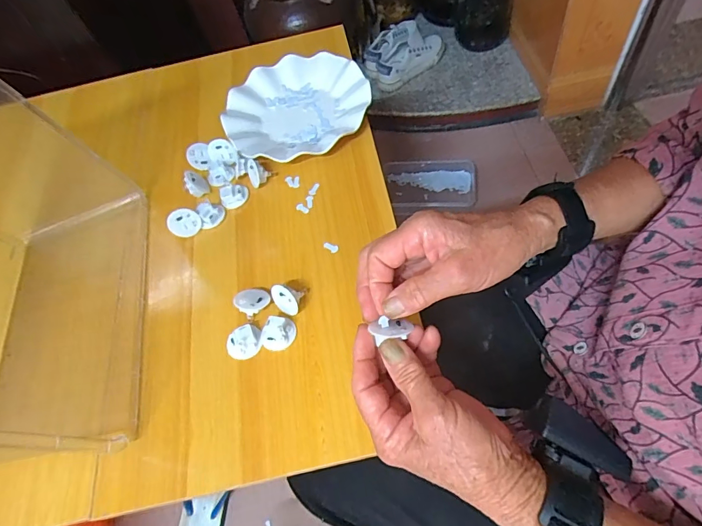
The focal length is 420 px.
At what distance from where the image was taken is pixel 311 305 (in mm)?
412

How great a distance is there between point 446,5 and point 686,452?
1.374 meters

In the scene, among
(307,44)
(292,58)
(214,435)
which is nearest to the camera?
(214,435)

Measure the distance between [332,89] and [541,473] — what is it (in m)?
0.504

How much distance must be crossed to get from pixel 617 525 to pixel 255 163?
1.512 ft

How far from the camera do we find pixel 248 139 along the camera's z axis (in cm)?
53.0

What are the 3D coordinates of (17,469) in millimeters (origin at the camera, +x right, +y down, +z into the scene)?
(-283, 177, 385)

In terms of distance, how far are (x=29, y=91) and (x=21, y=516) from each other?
64.6 centimetres

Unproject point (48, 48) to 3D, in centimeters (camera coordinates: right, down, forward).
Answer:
(-50.4, -36.1, 75.1)

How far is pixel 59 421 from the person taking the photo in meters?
0.402

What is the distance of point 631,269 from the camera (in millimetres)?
310

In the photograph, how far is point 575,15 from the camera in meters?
0.882

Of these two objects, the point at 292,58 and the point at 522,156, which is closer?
the point at 292,58

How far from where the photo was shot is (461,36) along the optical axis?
1.218 m

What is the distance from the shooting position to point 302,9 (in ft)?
3.586

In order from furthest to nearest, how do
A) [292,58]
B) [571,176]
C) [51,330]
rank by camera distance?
[571,176] → [292,58] → [51,330]

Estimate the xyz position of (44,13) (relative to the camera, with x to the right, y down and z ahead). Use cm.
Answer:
(-47.2, -38.7, 69.4)

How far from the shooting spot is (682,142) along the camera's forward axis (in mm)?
319

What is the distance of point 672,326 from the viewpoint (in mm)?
255

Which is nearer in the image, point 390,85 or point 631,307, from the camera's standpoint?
point 631,307

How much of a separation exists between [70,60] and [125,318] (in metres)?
0.591

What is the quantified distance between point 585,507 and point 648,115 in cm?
120.1

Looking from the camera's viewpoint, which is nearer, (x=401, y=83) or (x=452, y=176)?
(x=452, y=176)
